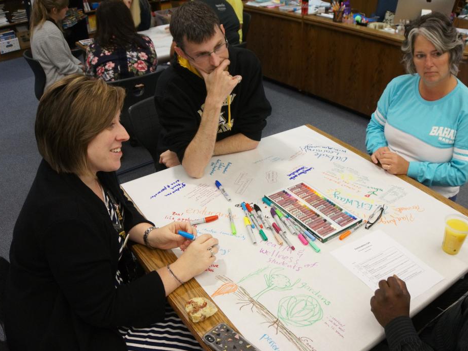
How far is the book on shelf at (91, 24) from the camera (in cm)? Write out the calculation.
Opposite edges: (91, 14), (92, 32)
Physical size across the line of sight ≈ 25.4 cm
Size in pixels = sqrt((92 - 91)^2 + (32 - 14)^2) = 18 px
Focal length ≈ 410 px
Depth = focal length * physical size / size in pixels = 410 * 25.4 / 18 = 578.6 cm
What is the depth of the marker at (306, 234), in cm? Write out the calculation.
Opposite edges: (292, 219), (320, 252)
Physical size across the line of sight ≈ 13.7 cm
Size in pixels = sqrt((320 - 292)^2 + (252 - 219)^2) = 43 px
Depth = focal length * physical size / size in pixels = 410 * 13.7 / 43 = 130.6 cm
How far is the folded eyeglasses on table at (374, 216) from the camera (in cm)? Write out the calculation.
Opposite edges: (385, 205), (365, 228)
Physical size across the line of sight ≈ 10.5 cm
Size in pixels = sqrt((385 - 365)^2 + (228 - 205)^2) = 30 px
Depth = focal length * physical size / size in pixels = 410 * 10.5 / 30 = 143.5 cm
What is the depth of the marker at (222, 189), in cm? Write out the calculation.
Opposite edges: (215, 180), (230, 201)
Physical size across the line of sight ≈ 9.9 cm
Size in pixels = sqrt((230 - 215)^2 + (201 - 180)^2) = 26 px
Depth = focal length * physical size / size in pixels = 410 * 9.9 / 26 = 156.1 cm
